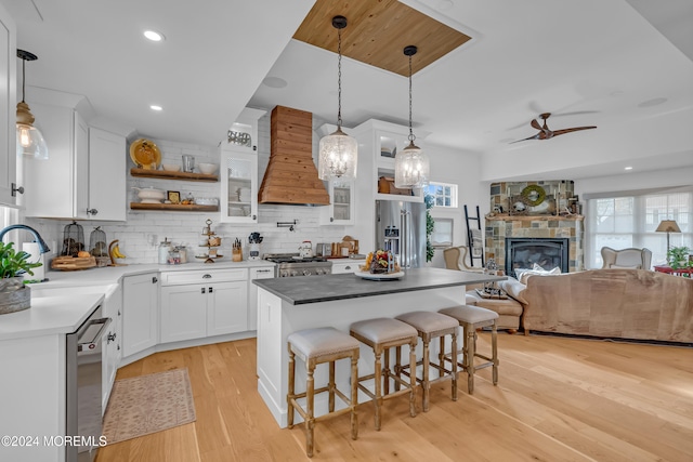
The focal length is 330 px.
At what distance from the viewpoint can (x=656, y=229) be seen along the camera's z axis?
18.3 ft

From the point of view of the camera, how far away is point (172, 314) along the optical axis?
3.44 m

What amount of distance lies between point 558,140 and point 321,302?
571 centimetres

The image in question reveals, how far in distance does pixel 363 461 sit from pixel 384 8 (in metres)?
3.04

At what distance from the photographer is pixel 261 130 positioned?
451 cm

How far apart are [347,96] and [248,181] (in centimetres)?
162

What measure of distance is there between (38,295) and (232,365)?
1593 mm

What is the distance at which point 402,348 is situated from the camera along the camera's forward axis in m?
2.73

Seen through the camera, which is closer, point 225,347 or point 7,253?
point 7,253

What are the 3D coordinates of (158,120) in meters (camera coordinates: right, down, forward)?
(-1.88, -1.11, 3.29)

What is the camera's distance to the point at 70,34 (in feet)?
6.31

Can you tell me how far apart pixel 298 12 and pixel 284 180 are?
2562 mm

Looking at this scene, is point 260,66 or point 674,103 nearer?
point 260,66

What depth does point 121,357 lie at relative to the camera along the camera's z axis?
3.01 meters

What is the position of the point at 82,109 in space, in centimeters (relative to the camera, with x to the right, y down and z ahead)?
(-232, -107, 289)

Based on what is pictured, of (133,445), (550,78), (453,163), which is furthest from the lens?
(453,163)

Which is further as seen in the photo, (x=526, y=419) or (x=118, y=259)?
(x=118, y=259)

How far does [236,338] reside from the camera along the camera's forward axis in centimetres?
386

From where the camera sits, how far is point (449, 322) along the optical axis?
244 centimetres

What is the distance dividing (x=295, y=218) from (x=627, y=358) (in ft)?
13.5

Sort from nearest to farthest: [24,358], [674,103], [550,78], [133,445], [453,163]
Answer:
[24,358] < [133,445] < [550,78] < [674,103] < [453,163]

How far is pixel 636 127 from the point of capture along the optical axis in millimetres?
4879

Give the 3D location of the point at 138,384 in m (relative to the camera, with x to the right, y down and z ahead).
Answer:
(-1.72, 1.27, 2.70)
